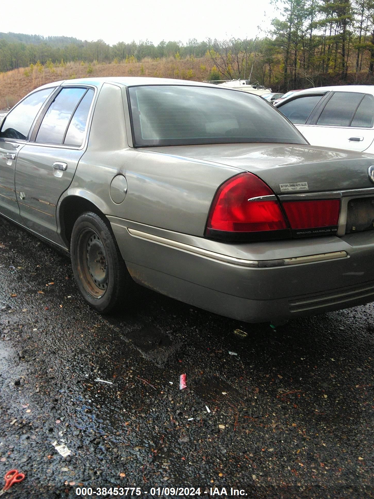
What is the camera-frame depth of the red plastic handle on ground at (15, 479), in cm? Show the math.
Edges: (2, 488), (25, 474)
True size parallel to the image plane ≈ 10.3 cm
Size in pixels = √((25 − 2)² + (488 − 474)²) = 27 px
Focal length ≈ 470 px
Depth = focal length × true size ÷ size in pixels = 470 × 10.3 ÷ 27 = 179.3 cm
